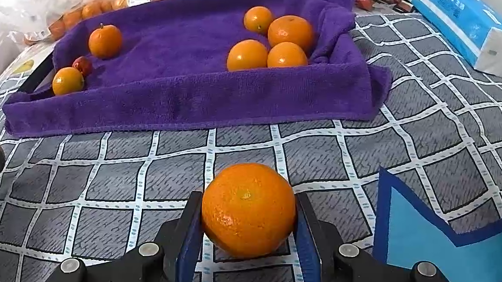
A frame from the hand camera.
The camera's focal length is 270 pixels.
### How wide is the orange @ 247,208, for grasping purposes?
Around 37 millimeters

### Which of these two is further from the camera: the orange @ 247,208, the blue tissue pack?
The blue tissue pack

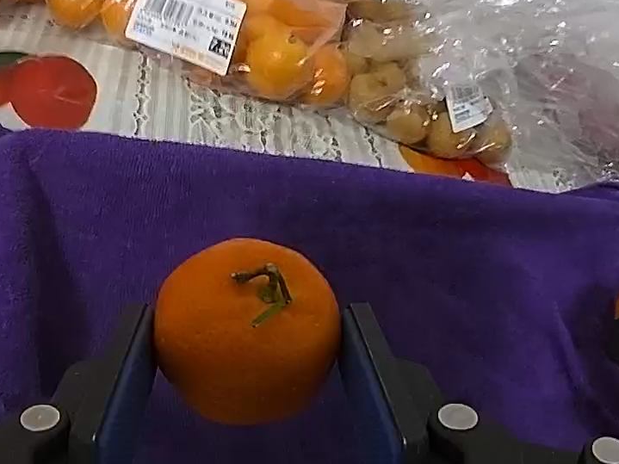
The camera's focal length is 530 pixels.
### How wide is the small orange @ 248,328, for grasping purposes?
Around 39 millimeters

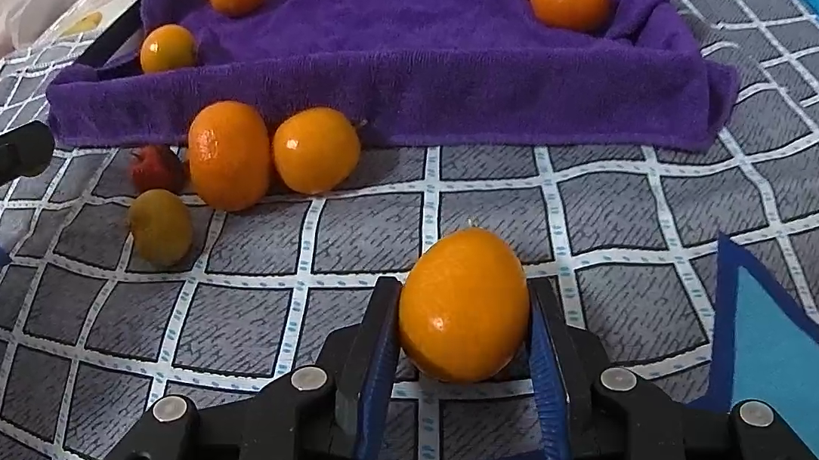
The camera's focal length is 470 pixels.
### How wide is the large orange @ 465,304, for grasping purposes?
Around 29 millimeters

